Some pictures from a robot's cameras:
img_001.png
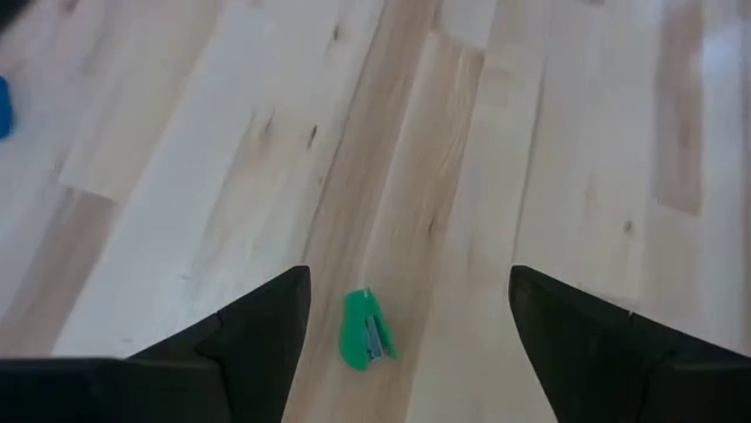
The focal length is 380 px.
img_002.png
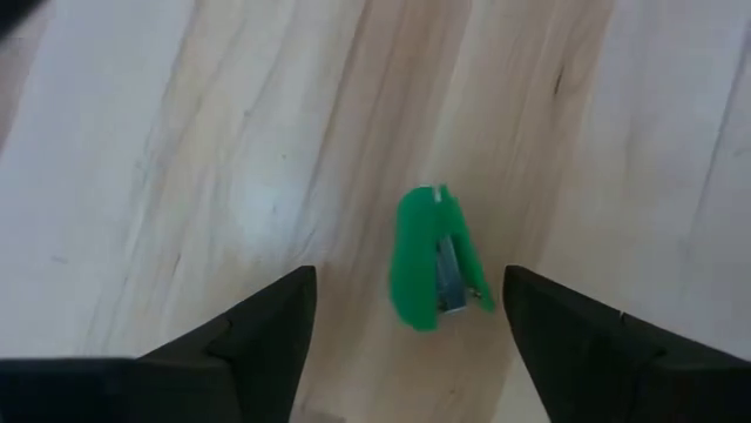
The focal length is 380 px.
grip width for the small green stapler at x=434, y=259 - 24 millimetres
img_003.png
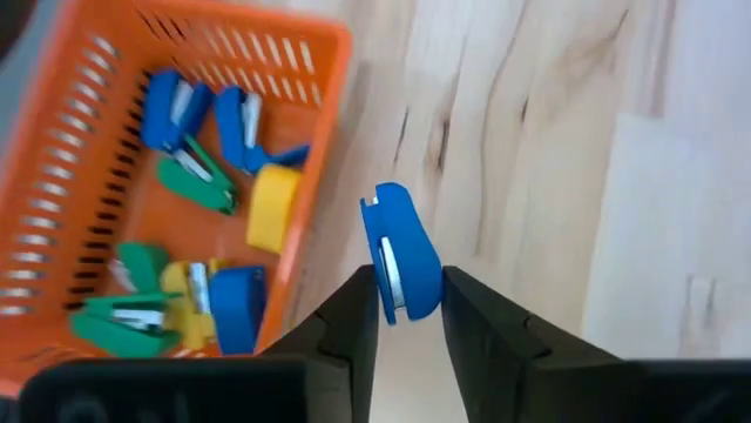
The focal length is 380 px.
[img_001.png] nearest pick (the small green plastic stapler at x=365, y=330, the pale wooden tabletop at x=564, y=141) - the small green plastic stapler
